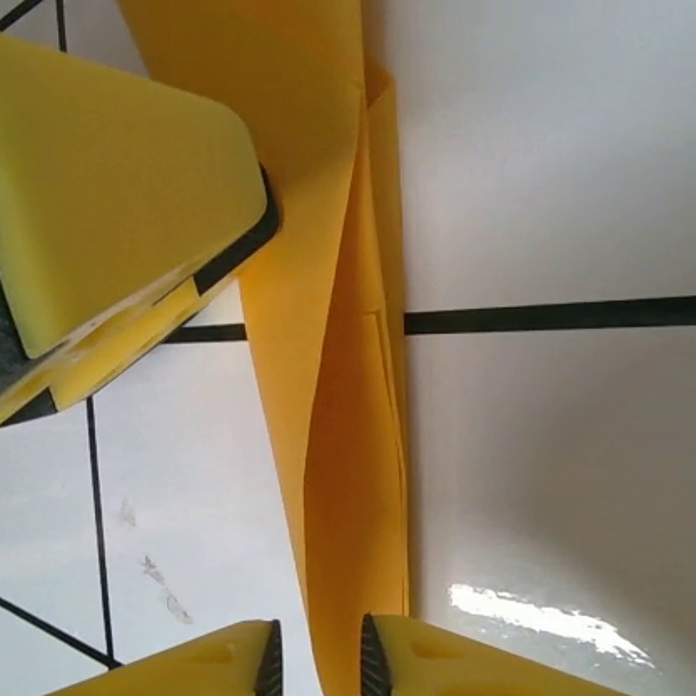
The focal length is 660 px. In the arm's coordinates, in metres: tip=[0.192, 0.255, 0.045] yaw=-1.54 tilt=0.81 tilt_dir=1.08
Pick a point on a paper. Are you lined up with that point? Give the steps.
Paper: at (287, 65)
Where the gripper would land, going straight down: (455, 581)
Offset right in the image ≈ -0.030 m
Offset up in the image ≈ 0.096 m
Image right, in the arm's axes = (cos(yaw), sin(yaw)) = (cos(-1.54), sin(-1.54)) = (0.031, -1.000)
Image up, in the arm's axes = (-sin(yaw), cos(yaw)) = (1.000, 0.031)
Move = offset right × image right + offset up × image up = -0.030 × (0.031, -1.000) + 0.096 × (1.000, 0.031) = (0.095, 0.033) m
Target = tip + move = (0.192, 0.255) + (0.095, 0.033) = (0.287, 0.288) m
Distance to move = √(0.095² + 0.033²) = 0.101 m
Lined up (within 0.02 m)? 0.101 ≥ 0.02, so no
